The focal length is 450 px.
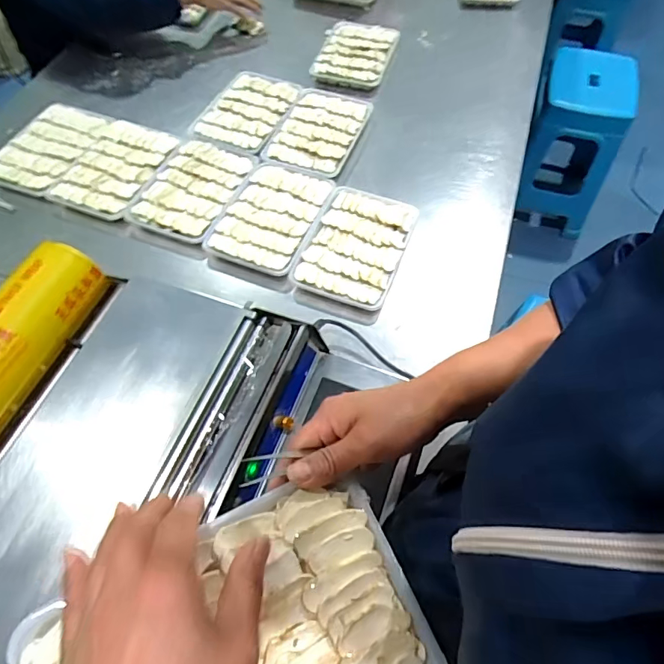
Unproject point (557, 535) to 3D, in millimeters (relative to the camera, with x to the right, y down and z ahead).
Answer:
(85, 77, 169)

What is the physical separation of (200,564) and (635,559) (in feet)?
0.832

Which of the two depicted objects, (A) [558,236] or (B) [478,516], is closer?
(B) [478,516]

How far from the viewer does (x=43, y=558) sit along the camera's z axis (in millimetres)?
464

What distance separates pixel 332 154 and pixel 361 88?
0.827ft

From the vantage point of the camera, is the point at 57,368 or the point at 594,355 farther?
the point at 57,368

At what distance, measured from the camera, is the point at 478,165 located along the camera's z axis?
89.1 centimetres

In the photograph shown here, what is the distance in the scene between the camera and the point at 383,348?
1122 millimetres

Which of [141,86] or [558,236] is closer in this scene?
[141,86]

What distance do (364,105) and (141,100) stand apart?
0.512 m

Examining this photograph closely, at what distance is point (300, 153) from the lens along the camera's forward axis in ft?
2.862

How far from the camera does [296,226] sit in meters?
0.782

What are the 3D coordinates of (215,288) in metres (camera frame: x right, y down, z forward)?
(-0.199, -0.074, 0.779)

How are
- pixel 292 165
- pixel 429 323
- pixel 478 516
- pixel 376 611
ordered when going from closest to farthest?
pixel 478 516, pixel 376 611, pixel 292 165, pixel 429 323

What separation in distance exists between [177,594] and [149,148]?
0.884 meters

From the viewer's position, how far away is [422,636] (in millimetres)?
294

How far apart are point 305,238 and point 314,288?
0.101 meters

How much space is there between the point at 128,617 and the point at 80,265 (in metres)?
0.549

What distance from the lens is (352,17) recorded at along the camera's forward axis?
1168 millimetres

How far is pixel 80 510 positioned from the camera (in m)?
0.495

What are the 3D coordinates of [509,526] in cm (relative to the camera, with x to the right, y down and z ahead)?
(7.3, 8.0, 18.5)

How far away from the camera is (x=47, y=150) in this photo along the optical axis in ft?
2.954

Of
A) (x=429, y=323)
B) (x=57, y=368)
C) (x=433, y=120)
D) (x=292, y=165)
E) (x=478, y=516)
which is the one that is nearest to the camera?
(x=478, y=516)
